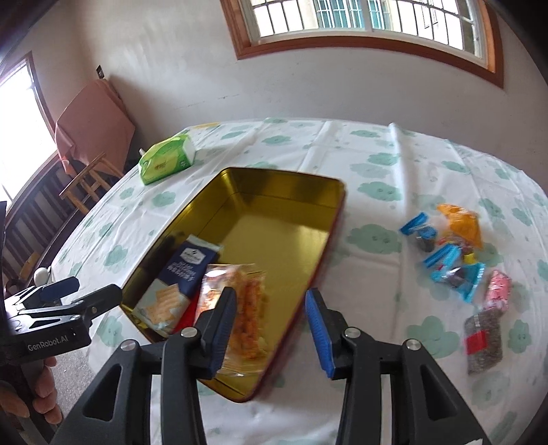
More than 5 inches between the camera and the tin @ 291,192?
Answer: yes
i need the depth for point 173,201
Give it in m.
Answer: 0.356 metres
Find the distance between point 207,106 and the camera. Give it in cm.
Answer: 128.7 centimetres
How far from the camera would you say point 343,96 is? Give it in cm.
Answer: 88.5 centimetres
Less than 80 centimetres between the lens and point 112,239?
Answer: yes
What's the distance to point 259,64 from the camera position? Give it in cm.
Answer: 92.3 centimetres
